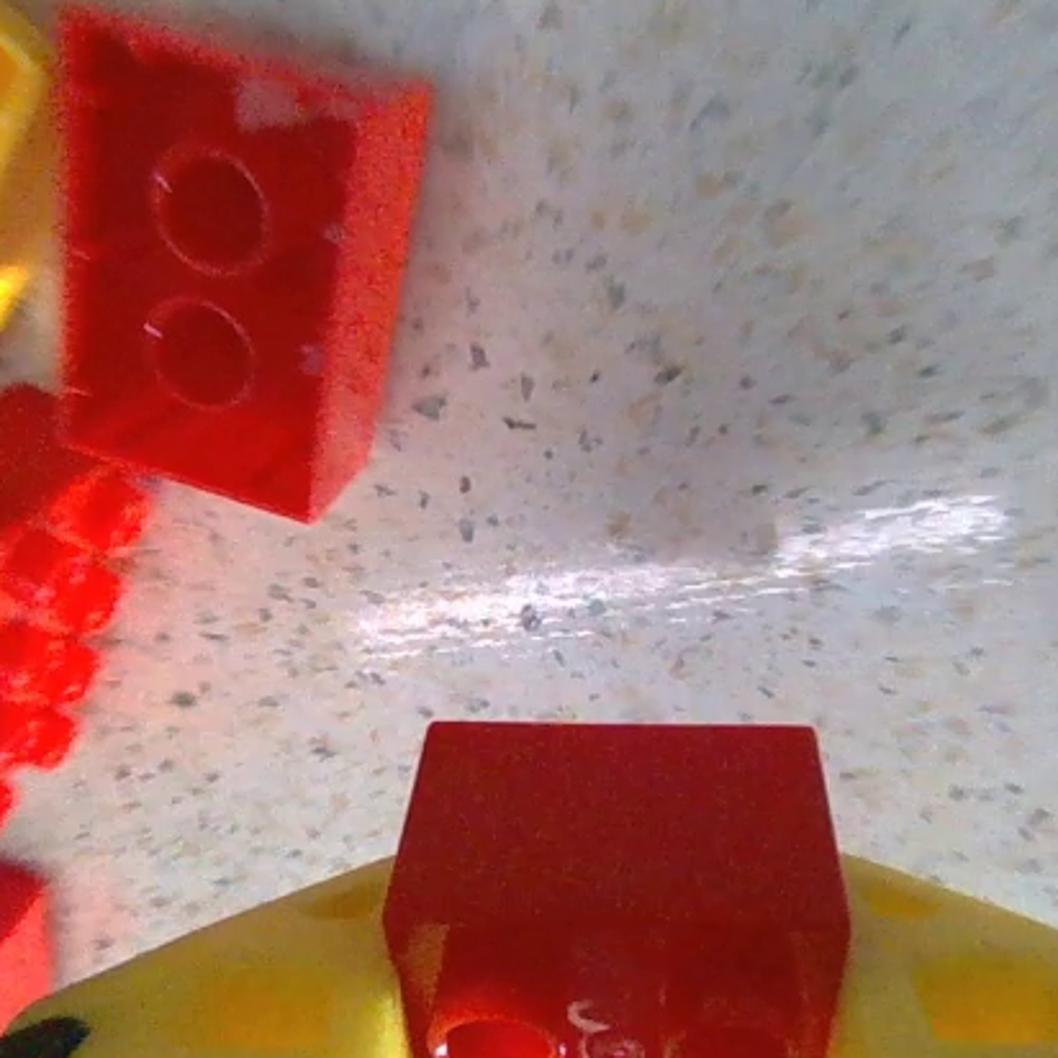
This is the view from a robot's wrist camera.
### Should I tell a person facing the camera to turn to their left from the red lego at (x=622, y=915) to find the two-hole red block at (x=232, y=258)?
No

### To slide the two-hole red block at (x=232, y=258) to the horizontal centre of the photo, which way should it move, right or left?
Right

